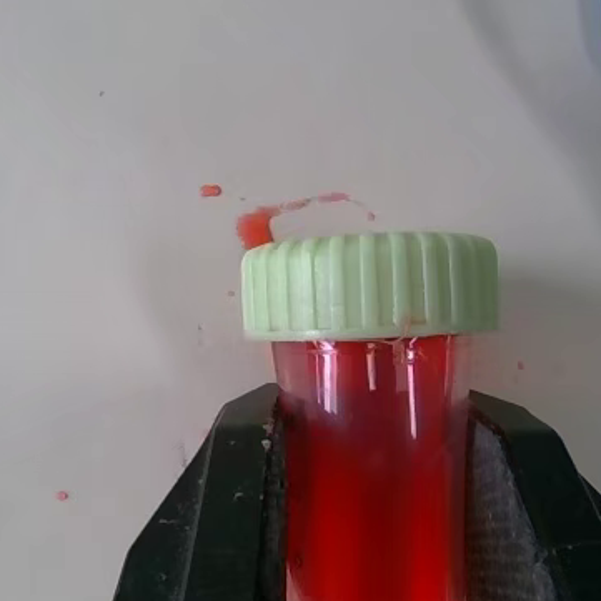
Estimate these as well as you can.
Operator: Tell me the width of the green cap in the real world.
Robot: Approx. 14 mm
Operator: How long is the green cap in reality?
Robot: Approx. 38 mm
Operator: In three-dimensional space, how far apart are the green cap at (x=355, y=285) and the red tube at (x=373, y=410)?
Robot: Approx. 17 mm
